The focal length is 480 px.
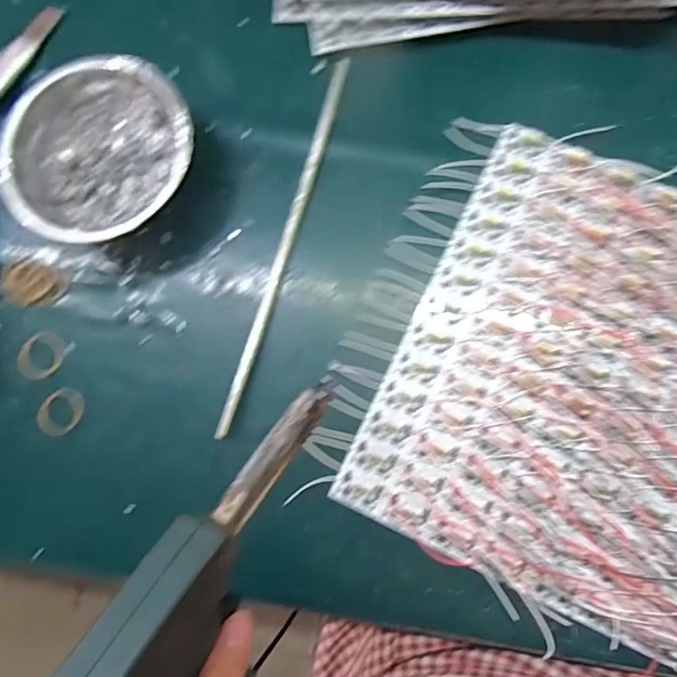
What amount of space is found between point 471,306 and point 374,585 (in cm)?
19.9

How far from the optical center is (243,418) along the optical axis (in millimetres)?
351

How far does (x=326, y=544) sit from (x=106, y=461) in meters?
0.17

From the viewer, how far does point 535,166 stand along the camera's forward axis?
0.33m

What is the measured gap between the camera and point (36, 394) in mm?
380

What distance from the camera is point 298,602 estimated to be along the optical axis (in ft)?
1.04

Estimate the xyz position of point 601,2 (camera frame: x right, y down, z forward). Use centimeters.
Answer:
(18.2, -22.9, 32.3)

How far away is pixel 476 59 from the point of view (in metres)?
0.36

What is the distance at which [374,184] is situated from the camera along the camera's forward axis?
0.36m

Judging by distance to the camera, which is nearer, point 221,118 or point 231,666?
point 231,666

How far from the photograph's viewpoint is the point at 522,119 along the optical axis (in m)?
0.35

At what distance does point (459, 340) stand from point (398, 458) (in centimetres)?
9.0

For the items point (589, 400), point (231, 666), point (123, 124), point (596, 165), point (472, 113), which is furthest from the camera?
point (123, 124)

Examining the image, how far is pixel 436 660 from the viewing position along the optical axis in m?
0.34

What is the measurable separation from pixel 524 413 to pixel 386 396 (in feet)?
0.30

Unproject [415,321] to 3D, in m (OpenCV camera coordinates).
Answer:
(0.056, -0.011, 0.333)

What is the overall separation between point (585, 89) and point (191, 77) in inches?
11.47

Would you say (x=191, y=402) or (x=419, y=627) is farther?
(x=191, y=402)

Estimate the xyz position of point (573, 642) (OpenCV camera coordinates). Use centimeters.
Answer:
(15.0, 19.4, 27.4)

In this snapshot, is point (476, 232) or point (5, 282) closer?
point (476, 232)

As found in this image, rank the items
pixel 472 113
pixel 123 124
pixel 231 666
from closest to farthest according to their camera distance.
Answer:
1. pixel 231 666
2. pixel 472 113
3. pixel 123 124

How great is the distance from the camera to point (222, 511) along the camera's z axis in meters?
0.23

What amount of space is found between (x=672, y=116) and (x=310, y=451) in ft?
1.14
